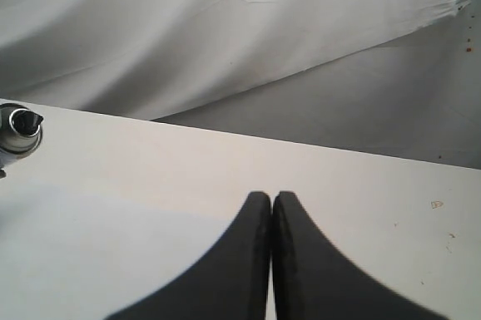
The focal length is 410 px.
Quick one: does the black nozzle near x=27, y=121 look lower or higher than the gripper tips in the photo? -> In the photo, the black nozzle near x=27, y=121 appears higher than the gripper tips.
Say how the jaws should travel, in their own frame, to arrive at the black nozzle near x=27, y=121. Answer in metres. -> The hand-frame displacement from the fingertips to the black nozzle near x=27, y=121 is 0.250 m left, 0.072 m down and 0.314 m forward.
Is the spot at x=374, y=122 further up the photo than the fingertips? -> Yes.
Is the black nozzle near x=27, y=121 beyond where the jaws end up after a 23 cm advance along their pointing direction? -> yes
